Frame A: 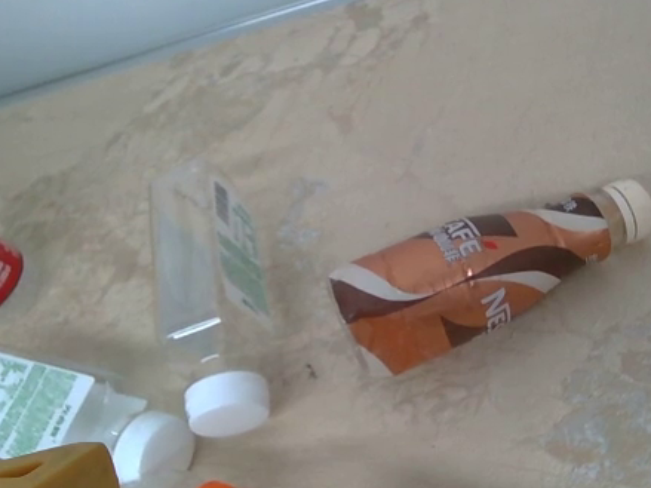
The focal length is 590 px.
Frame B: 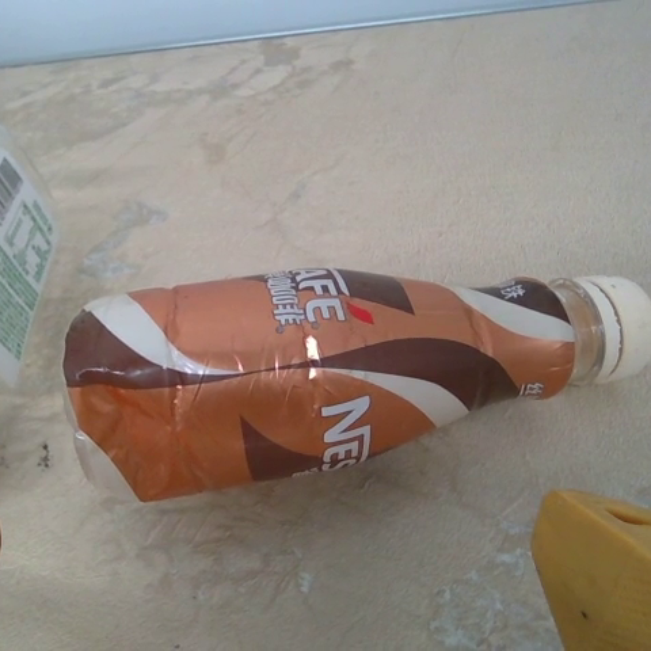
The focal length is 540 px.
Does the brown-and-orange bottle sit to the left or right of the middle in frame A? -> right
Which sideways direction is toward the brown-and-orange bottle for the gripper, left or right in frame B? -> left
